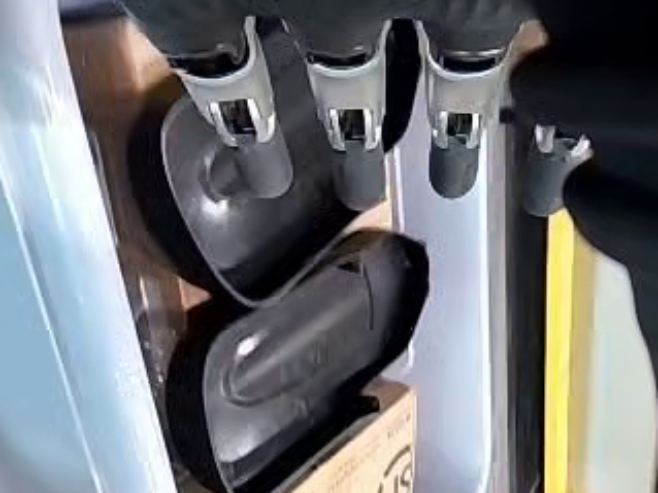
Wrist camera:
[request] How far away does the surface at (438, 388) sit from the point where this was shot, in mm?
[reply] 613 mm.
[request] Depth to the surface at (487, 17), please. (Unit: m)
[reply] 0.103 m.
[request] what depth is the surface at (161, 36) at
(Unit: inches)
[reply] 4.4 in.
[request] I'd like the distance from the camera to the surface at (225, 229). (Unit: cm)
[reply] 37.9 cm.
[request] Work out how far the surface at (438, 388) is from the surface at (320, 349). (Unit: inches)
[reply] 8.1 in.
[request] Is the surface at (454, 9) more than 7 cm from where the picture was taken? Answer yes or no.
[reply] Yes.
